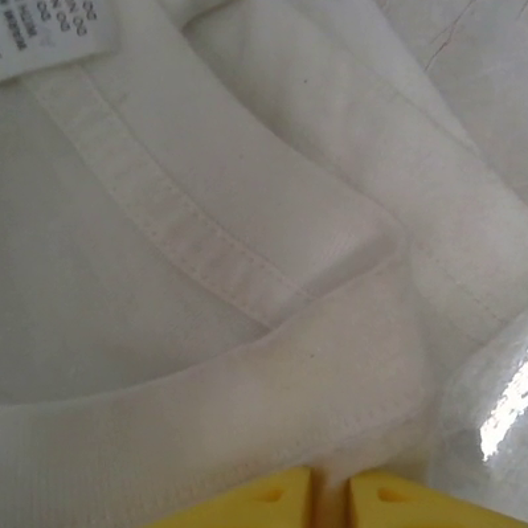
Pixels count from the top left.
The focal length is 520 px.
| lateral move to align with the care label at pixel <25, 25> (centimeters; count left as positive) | 5.9 |
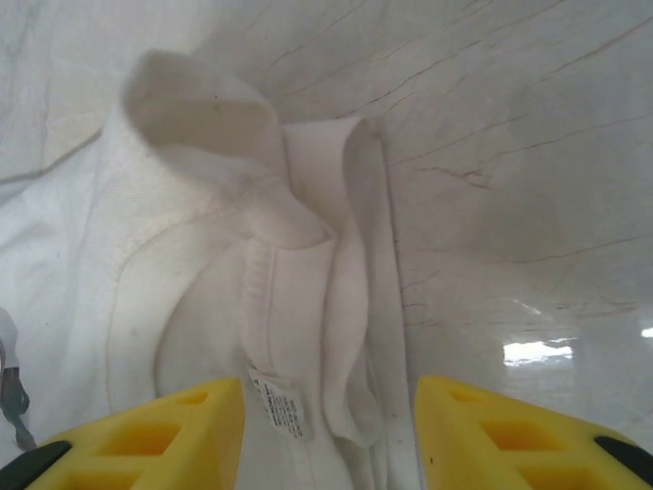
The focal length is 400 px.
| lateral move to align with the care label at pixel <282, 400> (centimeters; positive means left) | 1.6 |
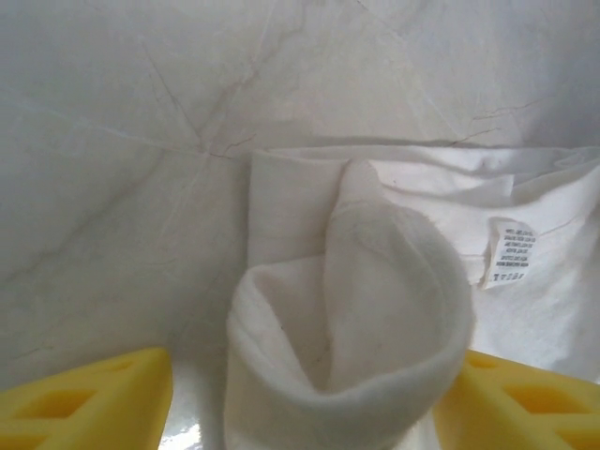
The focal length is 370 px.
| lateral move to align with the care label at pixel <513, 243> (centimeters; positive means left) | -8.9 |
